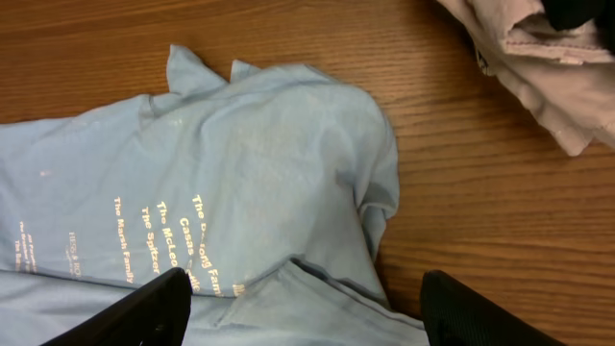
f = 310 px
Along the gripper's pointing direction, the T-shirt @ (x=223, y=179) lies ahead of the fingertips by 18.8 centimetres.
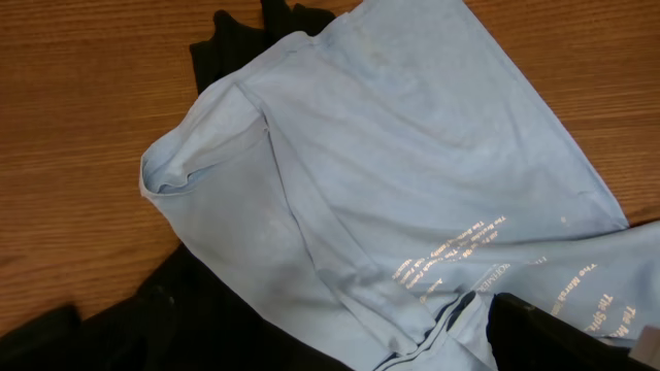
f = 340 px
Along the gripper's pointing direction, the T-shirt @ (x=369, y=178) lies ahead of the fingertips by 22.9 centimetres.
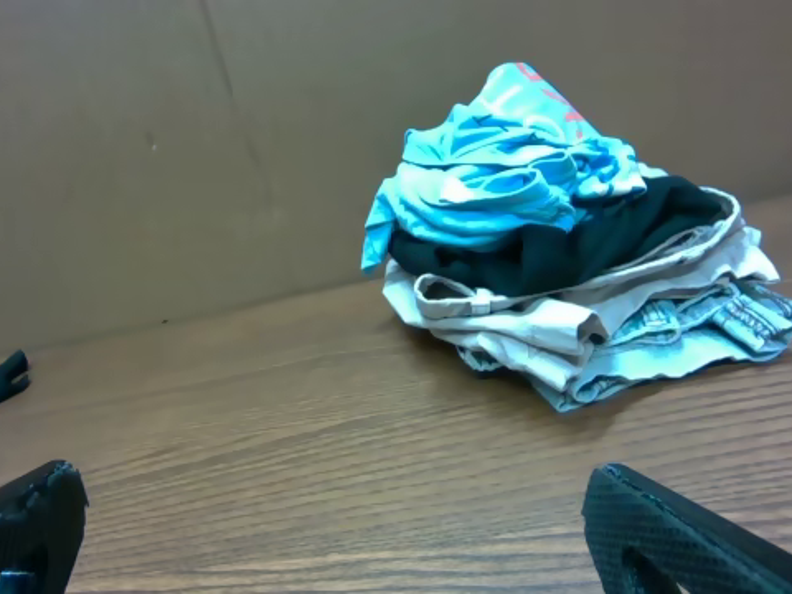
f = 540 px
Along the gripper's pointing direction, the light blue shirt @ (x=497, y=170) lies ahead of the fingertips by 32.3 centimetres.
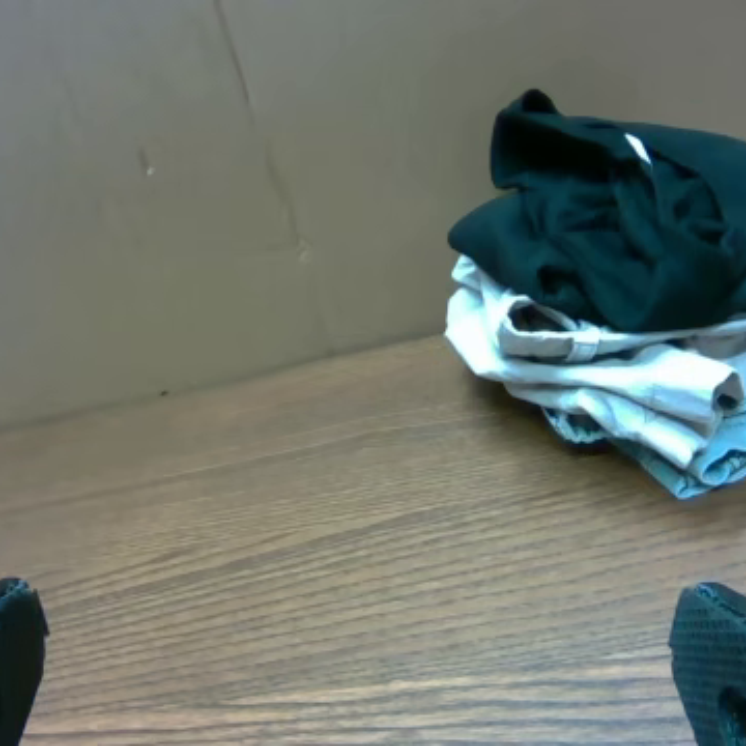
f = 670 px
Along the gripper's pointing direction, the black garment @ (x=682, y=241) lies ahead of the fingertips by 26.3 centimetres.
